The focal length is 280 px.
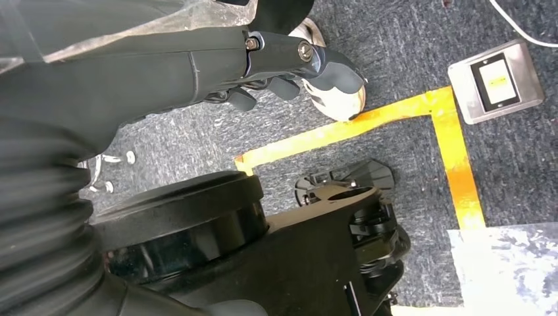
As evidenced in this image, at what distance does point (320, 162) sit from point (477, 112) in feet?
1.111

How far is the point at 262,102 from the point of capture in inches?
30.53

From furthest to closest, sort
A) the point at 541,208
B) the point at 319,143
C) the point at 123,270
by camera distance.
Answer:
the point at 319,143 → the point at 541,208 → the point at 123,270

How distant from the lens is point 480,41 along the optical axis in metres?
0.519

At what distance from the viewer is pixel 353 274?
20.7 cm

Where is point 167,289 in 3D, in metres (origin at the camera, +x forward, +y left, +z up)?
(0.139, 0.056, -0.065)

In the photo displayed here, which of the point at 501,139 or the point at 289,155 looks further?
the point at 289,155

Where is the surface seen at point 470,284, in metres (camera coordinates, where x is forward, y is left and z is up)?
(0.575, -0.390, -0.261)

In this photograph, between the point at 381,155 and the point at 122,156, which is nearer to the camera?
the point at 381,155

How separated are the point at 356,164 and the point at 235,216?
524 mm

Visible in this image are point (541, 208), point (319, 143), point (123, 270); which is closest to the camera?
point (123, 270)

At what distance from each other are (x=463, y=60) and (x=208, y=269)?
1.951 ft

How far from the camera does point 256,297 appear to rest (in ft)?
0.507

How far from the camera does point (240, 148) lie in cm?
83.3

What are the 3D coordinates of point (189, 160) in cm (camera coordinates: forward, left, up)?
(94.1, 29.9, -1.5)

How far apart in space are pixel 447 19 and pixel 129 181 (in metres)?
1.135

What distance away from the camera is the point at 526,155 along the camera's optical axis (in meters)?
0.508

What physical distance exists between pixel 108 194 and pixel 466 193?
126.5 cm

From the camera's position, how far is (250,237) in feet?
0.555

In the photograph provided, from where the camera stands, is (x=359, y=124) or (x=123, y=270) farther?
(x=359, y=124)

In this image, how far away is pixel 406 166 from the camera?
604 mm

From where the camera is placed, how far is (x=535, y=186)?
50.8cm

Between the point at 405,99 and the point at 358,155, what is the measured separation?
157 millimetres
